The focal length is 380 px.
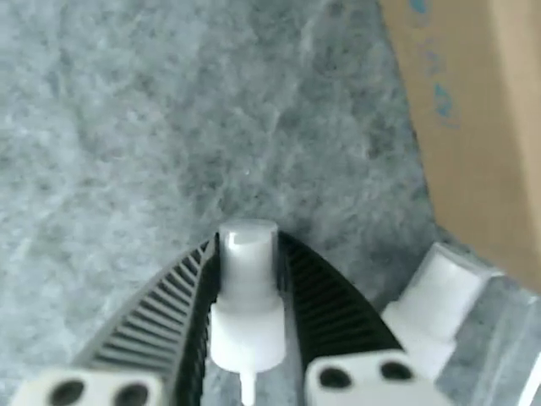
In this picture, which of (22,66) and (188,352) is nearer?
(188,352)

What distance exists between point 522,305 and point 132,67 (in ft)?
0.503

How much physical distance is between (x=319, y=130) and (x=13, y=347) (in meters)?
0.136

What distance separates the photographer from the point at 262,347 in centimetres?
12.4

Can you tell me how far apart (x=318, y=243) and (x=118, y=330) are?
0.069 meters

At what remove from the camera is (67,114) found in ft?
0.400

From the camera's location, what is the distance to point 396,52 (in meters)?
0.114

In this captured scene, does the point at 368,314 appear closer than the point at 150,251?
Yes

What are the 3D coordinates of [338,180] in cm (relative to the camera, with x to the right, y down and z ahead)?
(2.3, -0.9, 12.5)

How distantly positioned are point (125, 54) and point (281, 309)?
0.308 ft

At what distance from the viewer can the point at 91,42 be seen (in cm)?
11.6

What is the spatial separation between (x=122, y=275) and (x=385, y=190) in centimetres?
9.3

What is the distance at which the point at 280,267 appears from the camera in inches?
4.95

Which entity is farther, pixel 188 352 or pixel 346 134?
pixel 346 134

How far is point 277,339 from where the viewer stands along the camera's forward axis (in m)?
0.126

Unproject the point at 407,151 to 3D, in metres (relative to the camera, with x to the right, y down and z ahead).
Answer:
(0.045, -0.018, 0.124)

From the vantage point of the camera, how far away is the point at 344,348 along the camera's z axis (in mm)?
84

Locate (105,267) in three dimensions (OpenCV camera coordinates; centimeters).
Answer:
(-5.6, 2.1, 13.1)

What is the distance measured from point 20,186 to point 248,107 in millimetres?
80

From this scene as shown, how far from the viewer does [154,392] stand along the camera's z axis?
70mm

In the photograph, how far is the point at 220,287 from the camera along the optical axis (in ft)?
0.404
